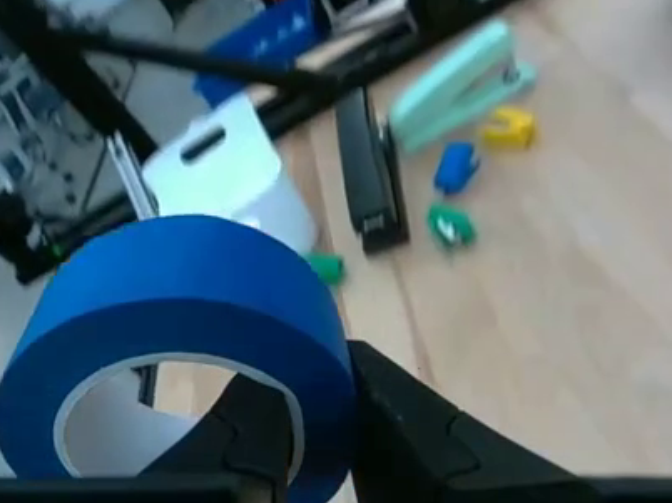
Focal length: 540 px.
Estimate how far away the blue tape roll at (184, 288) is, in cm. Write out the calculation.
Physical size ≈ 5.1 cm
Edge pixels: (25, 332), (352, 386)
Apparent size = sqrt((352 - 25)^2 + (386 - 332)^2) = 331 px
Distance = focal length * physical size / apparent size = 540 * 5.1 / 331 = 8.3 cm
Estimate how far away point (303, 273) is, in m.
0.09
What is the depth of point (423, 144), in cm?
46.6
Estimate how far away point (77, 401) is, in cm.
9.2
